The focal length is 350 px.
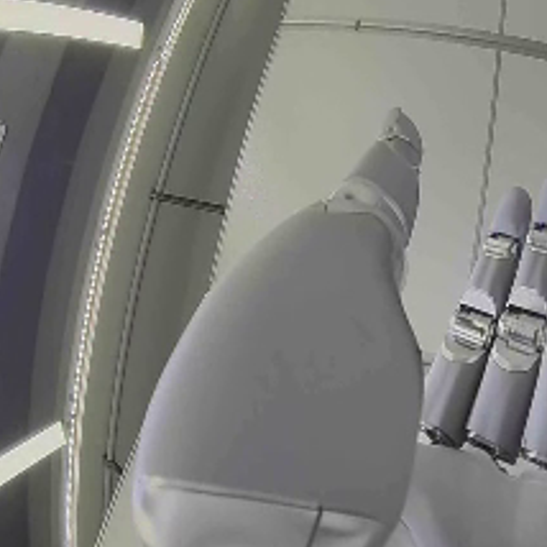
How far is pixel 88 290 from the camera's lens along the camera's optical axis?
156.9 centimetres

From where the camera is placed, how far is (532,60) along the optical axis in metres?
0.69

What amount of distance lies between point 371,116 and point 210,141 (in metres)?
0.91

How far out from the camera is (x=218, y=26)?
1.70 m

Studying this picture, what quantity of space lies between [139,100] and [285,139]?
86.3 cm

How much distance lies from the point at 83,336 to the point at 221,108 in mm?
1053

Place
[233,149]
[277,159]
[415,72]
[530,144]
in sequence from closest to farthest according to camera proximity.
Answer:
[530,144], [415,72], [277,159], [233,149]

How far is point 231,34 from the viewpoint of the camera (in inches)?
64.31

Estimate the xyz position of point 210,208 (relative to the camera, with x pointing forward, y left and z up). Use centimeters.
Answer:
(157.6, 28.6, 22.7)

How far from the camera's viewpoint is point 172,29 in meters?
1.56

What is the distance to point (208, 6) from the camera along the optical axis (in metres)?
1.66

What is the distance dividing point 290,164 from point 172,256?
2.735 feet

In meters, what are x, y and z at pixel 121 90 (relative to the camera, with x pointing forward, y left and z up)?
(1.640, 0.808, 0.700)

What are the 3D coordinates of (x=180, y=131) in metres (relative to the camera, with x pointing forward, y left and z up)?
(1.740, 0.500, 0.560)

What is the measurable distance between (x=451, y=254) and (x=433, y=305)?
0.390 ft

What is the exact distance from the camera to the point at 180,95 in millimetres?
1703

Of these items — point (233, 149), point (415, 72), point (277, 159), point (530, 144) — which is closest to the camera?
point (530, 144)

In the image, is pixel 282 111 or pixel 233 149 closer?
pixel 282 111

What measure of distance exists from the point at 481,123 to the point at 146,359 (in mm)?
1682

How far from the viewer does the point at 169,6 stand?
1523 mm

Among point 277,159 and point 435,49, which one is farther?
point 277,159

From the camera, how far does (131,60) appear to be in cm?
163.2
